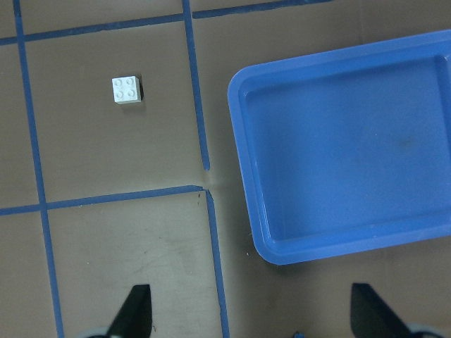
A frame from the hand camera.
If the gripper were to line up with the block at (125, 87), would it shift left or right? left
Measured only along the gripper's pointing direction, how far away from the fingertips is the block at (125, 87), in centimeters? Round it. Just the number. 30
